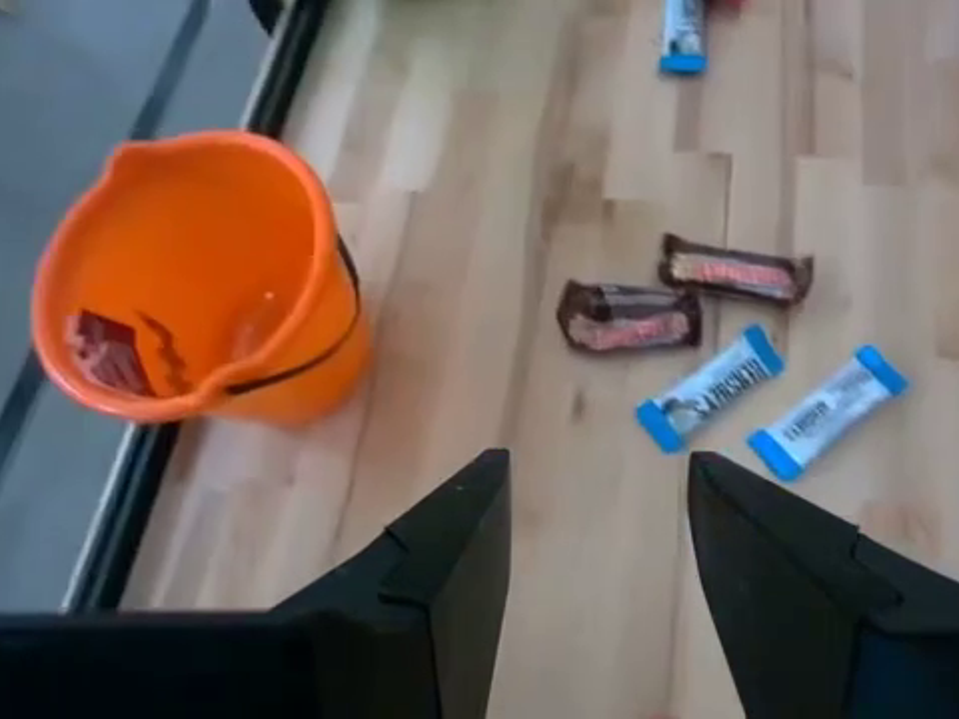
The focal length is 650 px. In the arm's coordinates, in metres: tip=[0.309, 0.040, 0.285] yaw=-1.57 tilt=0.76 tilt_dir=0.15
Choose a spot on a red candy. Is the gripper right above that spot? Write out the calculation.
Red candy: at (104, 348)
Spot straight below the gripper: (634, 592)
Gap right in the picture ~ -0.287 m
Gap up in the picture ~ 0.125 m
Picture right, in the arm's axes = (cos(yaw), sin(yaw)) = (cos(-1.57), sin(-1.57)) = (0.001, -1.000)
Picture up, in the arm's axes = (-sin(yaw), cos(yaw)) = (1.000, 0.001)
Move = gap right * picture right + gap up * picture up = -0.287 * (0.001, -1.000) + 0.125 * (1.000, 0.001) = (0.125, 0.287) m
New position = tip + move = (0.309, 0.040) + (0.125, 0.287) = (0.434, 0.327) m
Distance to move = sqrt(0.125**2 + 0.287**2) = 0.313 m
Lined up (within 0.02 m)? 0.313 >= 0.02, so no
